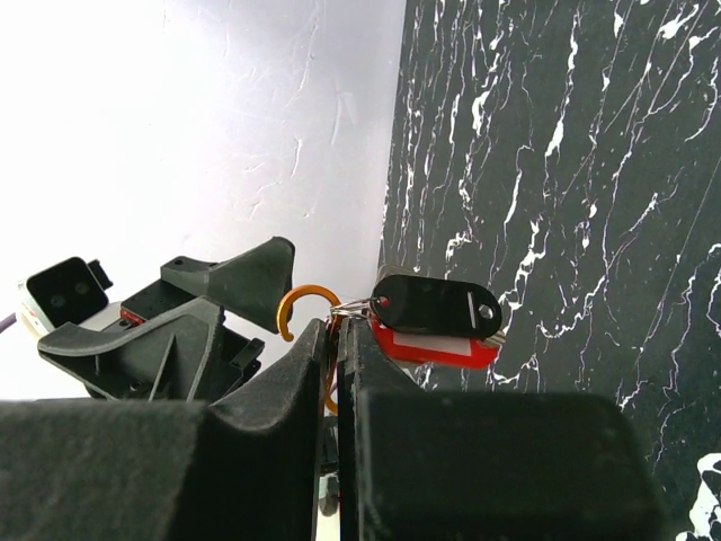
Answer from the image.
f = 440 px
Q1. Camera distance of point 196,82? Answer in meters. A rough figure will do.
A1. About 0.62 m.

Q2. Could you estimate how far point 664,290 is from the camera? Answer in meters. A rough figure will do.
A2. About 0.25 m.

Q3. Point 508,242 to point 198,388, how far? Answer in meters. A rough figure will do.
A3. About 0.29 m.

